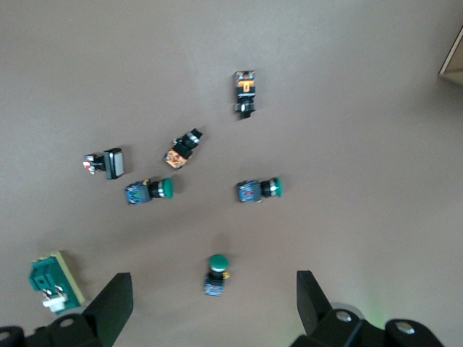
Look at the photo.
Q: In the real world, how long is the switch seen at (51,282)?
1) 5.1 cm
2) 10.9 cm
3) 2.4 cm
4) 23.3 cm
A: 2)
